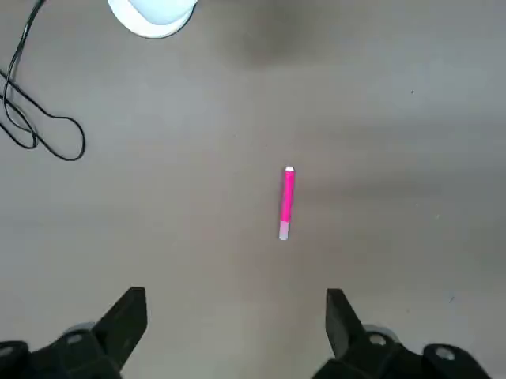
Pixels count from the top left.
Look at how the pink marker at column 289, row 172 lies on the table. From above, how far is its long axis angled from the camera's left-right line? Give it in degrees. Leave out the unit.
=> 86
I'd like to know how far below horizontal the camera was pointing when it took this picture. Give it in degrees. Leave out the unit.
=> 77
